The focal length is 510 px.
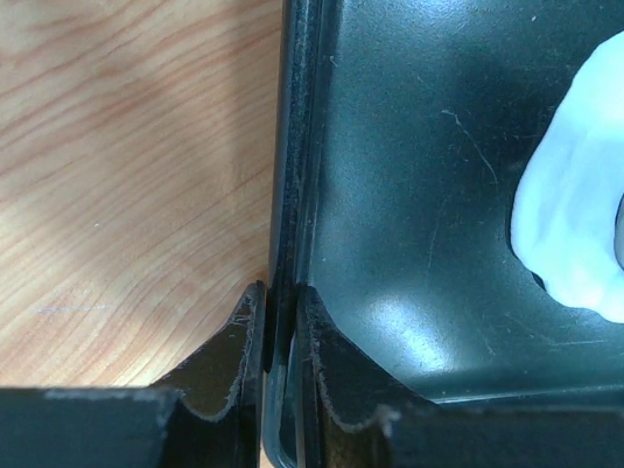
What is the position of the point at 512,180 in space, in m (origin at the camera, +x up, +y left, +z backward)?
(0.016, -0.059, -0.152)

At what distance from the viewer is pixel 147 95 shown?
11.7 cm

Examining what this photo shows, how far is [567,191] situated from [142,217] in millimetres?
125

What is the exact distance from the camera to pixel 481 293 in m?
0.174

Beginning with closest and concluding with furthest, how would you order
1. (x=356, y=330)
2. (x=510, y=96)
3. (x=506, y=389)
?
(x=510, y=96) < (x=356, y=330) < (x=506, y=389)

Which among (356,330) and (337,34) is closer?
(337,34)

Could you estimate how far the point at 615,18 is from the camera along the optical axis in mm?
132

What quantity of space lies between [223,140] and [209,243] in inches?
1.22

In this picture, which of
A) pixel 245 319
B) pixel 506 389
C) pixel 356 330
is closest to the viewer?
pixel 245 319

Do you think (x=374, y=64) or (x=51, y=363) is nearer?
(x=374, y=64)

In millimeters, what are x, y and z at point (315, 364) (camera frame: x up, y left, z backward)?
(-23, 0, -89)

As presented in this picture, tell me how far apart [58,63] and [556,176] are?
13.8 centimetres

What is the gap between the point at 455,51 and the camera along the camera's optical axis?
5.04 inches

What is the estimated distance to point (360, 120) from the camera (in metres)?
0.133

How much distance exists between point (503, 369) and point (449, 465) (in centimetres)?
18.3

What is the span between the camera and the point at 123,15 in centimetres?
10.7

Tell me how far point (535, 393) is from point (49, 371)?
0.605 ft

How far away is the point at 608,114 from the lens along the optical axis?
14.4 cm

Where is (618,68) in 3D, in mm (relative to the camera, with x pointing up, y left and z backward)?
(44, -82, -138)

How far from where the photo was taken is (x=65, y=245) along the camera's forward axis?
0.133 meters

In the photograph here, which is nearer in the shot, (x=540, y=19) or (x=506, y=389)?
(x=540, y=19)

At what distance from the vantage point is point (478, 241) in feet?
0.532

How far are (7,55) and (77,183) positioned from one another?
0.108 ft
